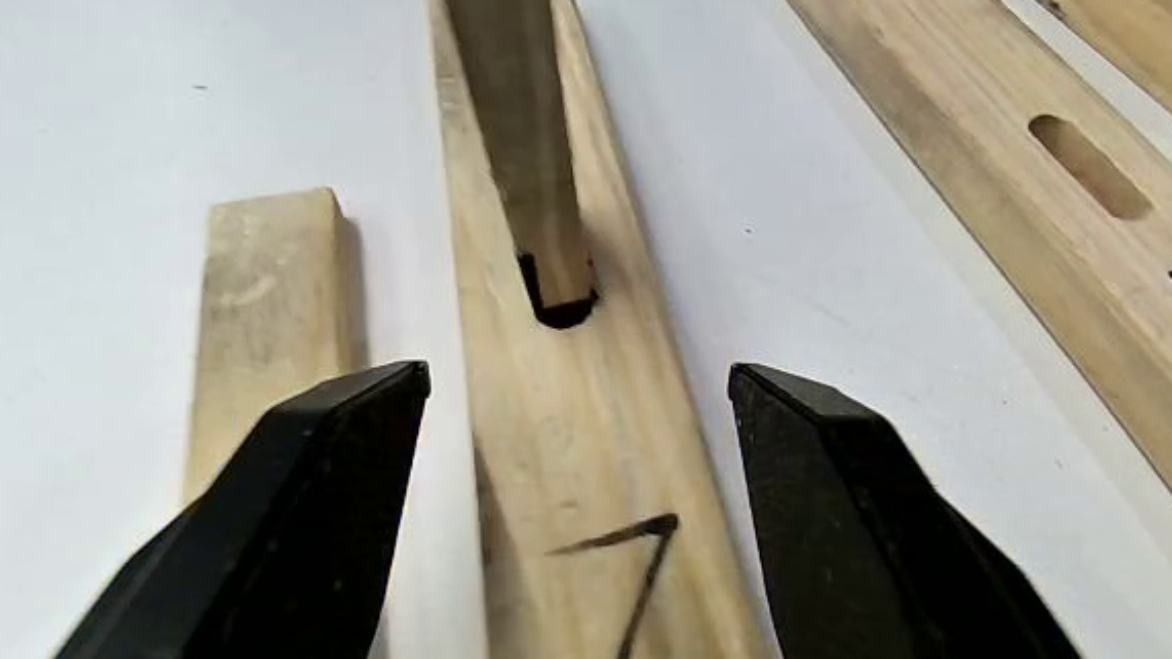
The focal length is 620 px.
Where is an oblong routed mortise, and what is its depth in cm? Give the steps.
Pixel: (1060, 138)
Edges: (1037, 116), (1142, 217)
Size in the image = √((1142 - 1037)² + (217 - 116)²) = 146 px
True size ≈ 3.1 cm
Depth = focal length · true size / size in the image = 620 · 3.1 / 146 = 13.2 cm
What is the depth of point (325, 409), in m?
0.07
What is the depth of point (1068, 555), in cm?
11.7
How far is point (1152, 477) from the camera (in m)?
0.12
